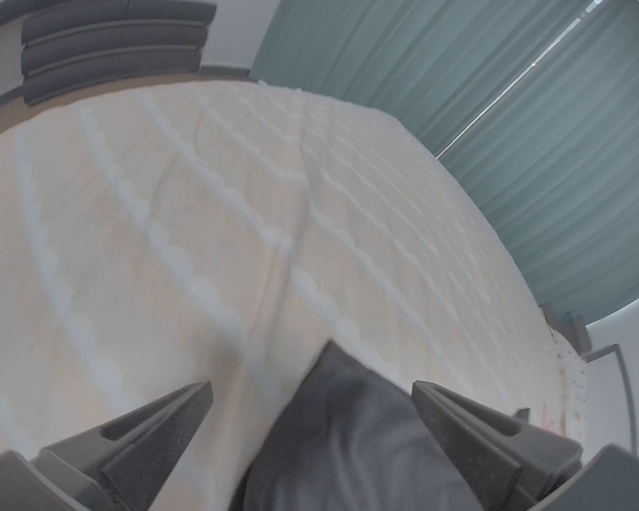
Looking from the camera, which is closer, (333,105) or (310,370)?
(310,370)

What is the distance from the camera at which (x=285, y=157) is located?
0.261m

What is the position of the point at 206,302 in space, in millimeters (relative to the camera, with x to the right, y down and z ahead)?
(-72, 29, 126)

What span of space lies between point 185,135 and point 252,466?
0.985ft

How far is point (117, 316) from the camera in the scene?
9.2 cm

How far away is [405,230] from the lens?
1.034 feet

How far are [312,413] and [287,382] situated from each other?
0.085ft

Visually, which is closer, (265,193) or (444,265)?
(265,193)

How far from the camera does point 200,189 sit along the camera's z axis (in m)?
0.173

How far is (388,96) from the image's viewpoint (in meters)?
1.200

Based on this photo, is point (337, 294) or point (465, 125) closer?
point (337, 294)

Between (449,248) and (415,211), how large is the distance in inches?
3.85

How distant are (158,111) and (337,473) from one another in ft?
1.278

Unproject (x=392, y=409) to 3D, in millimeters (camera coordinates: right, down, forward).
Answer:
(56, 113, 133)

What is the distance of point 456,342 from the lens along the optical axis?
0.801 feet

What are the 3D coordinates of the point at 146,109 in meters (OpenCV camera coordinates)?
(-0.200, -0.182, 0.188)

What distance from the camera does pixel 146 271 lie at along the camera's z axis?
0.115 meters

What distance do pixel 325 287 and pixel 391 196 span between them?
0.810 ft

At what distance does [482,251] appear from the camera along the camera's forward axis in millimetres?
533

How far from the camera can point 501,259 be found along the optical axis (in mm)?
683

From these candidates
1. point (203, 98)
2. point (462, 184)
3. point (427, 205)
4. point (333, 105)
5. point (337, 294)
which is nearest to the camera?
point (337, 294)

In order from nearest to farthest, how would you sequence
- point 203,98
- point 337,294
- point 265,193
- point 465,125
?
point 337,294 < point 265,193 < point 203,98 < point 465,125

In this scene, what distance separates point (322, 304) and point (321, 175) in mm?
180
